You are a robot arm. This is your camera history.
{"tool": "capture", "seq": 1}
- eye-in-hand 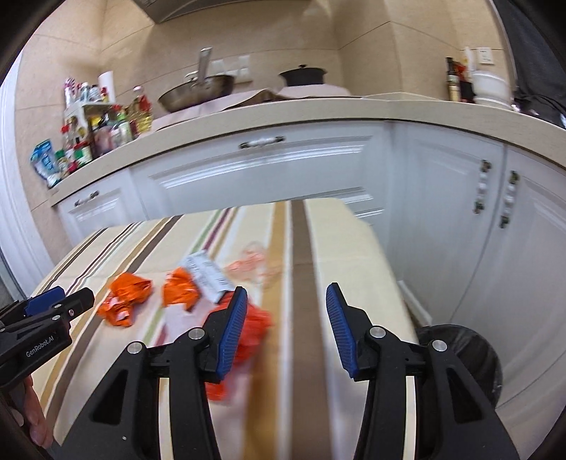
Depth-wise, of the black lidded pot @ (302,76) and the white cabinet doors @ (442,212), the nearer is the white cabinet doors.
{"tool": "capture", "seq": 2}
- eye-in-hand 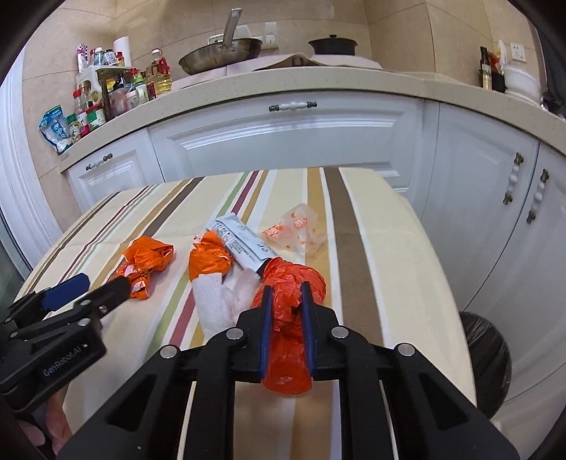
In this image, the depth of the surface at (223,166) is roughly 55 centimeters.
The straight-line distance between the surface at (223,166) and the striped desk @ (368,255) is 48 centimeters.
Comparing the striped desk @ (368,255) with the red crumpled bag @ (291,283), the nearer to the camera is the red crumpled bag.
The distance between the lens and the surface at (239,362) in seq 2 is 7 centimeters.
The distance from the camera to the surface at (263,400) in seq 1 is 13 centimeters.
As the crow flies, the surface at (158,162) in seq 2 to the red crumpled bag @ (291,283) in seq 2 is 59 centimeters.
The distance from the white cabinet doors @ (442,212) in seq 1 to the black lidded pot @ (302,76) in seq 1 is 68 centimeters.
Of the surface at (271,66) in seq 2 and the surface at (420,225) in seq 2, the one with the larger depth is the surface at (271,66) in seq 2.
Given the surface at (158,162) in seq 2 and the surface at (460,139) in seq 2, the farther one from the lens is the surface at (158,162) in seq 2.
